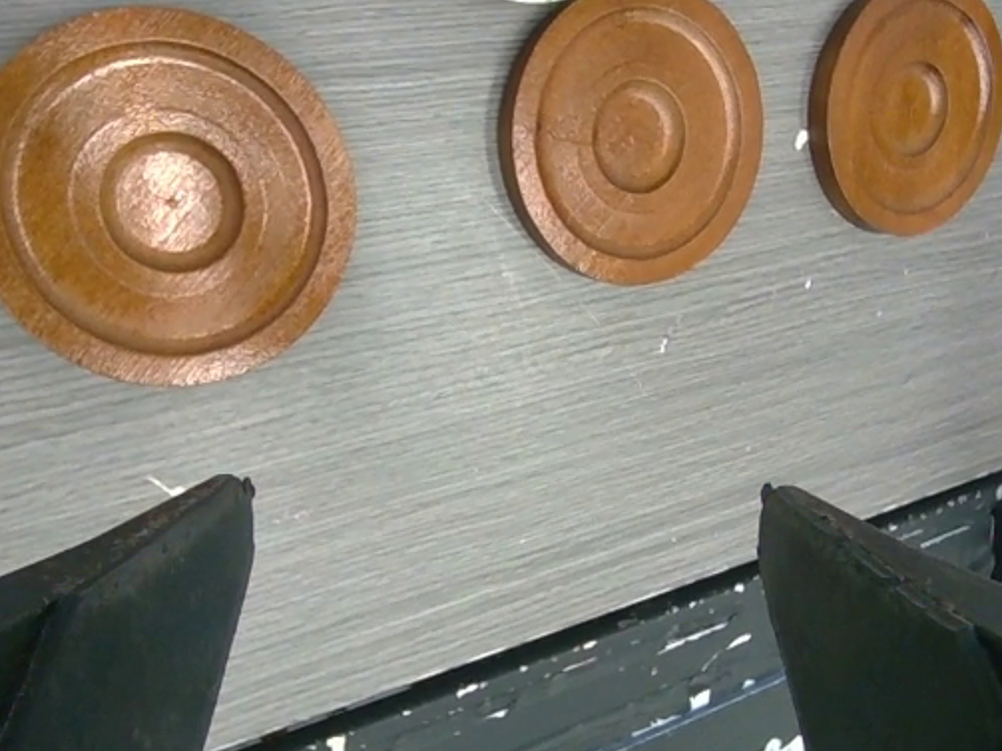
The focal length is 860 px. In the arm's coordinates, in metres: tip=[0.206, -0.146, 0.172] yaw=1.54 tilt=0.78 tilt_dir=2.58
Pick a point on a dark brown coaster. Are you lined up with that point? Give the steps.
Dark brown coaster: pixel (156, 174)
Where the gripper would land if lowered straight down: (297, 346)
Gap right in the picture ≈ -0.041 m
Gap up in the picture ≈ 0.056 m
Picture right, in the arm's axes = (cos(yaw), sin(yaw)) = (cos(1.54), sin(1.54)) = (0.031, 1.000)
Picture up, in the arm's axes = (-sin(yaw), cos(yaw)) = (-1.000, 0.031)
Move = gap right × picture right + gap up × picture up = -0.041 × (0.031, 1.000) + 0.056 × (-1.000, 0.031) = (-0.057, -0.039) m
New position = tip + move = (0.206, -0.146) + (-0.057, -0.039) = (0.149, -0.185) m
Distance to move = √((-0.057)² + (-0.039)²) = 0.069 m
Lined up (within 0.02 m)? 0.069 ≥ 0.02, so no
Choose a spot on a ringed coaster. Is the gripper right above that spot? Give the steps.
Ringed coaster: pixel (907, 82)
Where the gripper would land if lowered straight down: (297, 346)
Gap right in the picture ≈ 0.263 m
Gap up in the picture ≈ 0.096 m
Picture right, in the arm's axes = (cos(yaw), sin(yaw)) = (cos(1.54), sin(1.54)) = (0.031, 1.000)
Picture up, in the arm's axes = (-sin(yaw), cos(yaw)) = (-1.000, 0.031)
Move = gap right × picture right + gap up × picture up = 0.263 × (0.031, 1.000) + 0.096 × (-1.000, 0.031) = (-0.088, 0.266) m
New position = tip + move = (0.206, -0.146) + (-0.088, 0.266) = (0.118, 0.120) m
Distance to move = √((-0.088)² + 0.266²) = 0.280 m
Lined up (within 0.02 m)? 0.280 ≥ 0.02, so no
